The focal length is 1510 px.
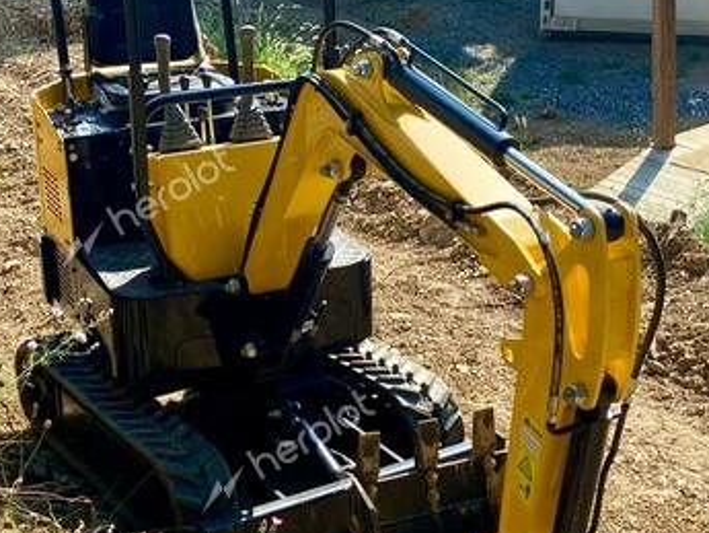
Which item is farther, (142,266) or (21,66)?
(21,66)

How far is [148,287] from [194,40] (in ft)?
6.20

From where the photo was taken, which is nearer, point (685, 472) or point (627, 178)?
point (685, 472)

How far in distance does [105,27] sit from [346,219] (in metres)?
3.61

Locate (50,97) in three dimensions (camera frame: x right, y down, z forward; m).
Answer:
(-1.51, -0.84, 7.47)

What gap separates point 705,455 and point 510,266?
10.9ft

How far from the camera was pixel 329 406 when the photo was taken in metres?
6.67

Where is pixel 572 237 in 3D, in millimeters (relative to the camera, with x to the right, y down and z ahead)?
(620, -82, 4333)

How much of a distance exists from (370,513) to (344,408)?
1.25 metres

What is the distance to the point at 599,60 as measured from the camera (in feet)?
55.4

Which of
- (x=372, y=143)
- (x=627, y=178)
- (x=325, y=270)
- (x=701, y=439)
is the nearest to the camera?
(x=372, y=143)

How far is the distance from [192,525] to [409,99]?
6.30ft

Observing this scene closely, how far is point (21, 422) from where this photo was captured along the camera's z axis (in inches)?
299

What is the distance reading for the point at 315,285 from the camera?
636cm

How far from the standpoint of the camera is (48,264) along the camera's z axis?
7647 mm

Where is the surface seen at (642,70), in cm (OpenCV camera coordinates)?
(311, -211, 1649)

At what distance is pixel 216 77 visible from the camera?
732 centimetres

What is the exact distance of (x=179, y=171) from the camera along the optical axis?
6.25 metres

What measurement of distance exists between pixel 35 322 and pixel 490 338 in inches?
106

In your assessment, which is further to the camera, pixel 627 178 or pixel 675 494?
pixel 627 178

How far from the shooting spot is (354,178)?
577 centimetres

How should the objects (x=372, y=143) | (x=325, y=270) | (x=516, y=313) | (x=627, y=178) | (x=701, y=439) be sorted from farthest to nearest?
(x=627, y=178) > (x=516, y=313) > (x=701, y=439) > (x=325, y=270) > (x=372, y=143)

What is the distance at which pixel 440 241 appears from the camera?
34.0 ft
